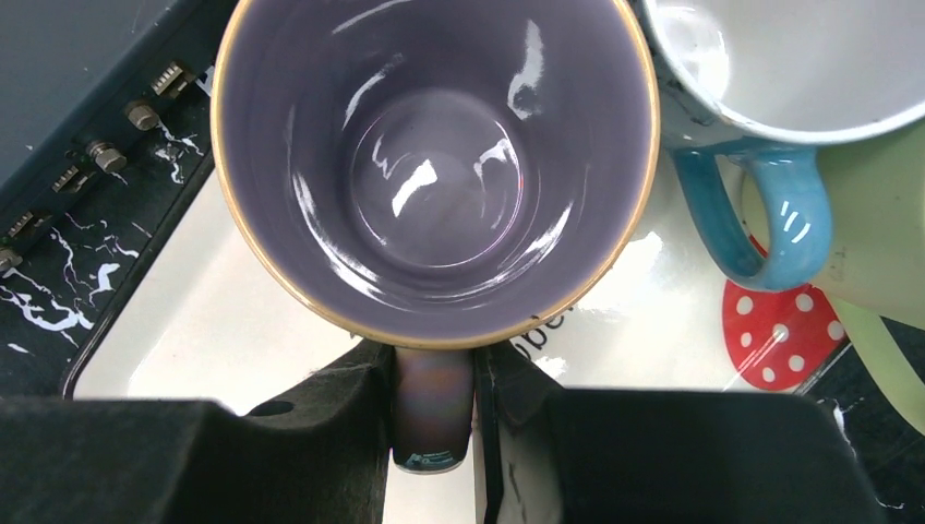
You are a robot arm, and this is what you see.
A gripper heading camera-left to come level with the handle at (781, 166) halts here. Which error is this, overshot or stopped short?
overshot
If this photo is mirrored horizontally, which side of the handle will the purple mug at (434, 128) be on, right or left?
right
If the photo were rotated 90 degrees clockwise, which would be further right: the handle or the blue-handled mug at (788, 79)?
the blue-handled mug
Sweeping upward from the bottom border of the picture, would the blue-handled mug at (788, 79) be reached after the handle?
yes
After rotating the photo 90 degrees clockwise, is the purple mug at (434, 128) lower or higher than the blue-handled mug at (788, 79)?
higher
